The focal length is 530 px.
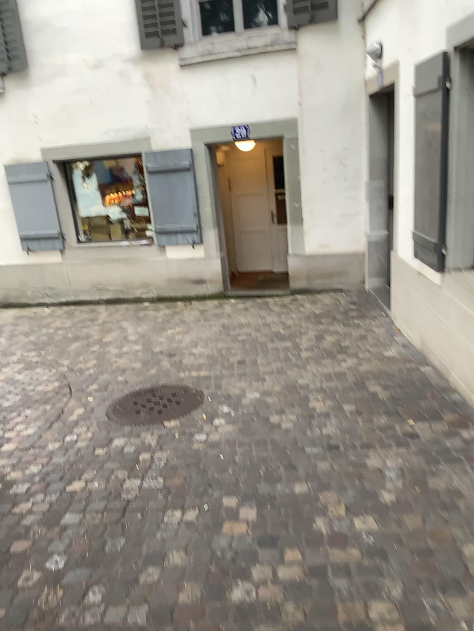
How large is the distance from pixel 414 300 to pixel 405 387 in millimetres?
1087

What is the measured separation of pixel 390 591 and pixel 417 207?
2.95 m

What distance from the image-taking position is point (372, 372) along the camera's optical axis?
3.97 meters

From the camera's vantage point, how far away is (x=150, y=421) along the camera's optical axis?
3598 mm

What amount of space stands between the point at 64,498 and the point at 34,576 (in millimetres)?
595

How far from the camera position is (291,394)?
376 cm

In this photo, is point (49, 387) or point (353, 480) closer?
point (353, 480)

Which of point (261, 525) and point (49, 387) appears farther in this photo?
point (49, 387)

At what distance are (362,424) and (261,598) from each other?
147 centimetres

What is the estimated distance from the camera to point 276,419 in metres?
3.40

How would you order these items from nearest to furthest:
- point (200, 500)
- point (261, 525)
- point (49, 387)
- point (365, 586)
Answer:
point (365, 586), point (261, 525), point (200, 500), point (49, 387)

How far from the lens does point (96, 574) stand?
2.18m

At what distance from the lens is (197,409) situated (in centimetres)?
370

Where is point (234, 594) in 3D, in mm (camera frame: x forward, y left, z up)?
(1983, 5, -1079)

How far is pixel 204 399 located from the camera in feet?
12.6

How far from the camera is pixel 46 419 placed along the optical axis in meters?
3.86

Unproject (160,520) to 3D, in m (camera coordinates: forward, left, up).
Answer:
(2.49, 0.36, -1.00)

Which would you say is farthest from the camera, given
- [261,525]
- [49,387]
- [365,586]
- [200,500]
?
[49,387]

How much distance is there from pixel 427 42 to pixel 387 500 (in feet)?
10.4

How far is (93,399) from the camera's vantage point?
4129 millimetres

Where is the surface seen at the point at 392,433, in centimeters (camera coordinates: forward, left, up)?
(303, -90, -72)

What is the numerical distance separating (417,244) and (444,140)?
2.83 feet
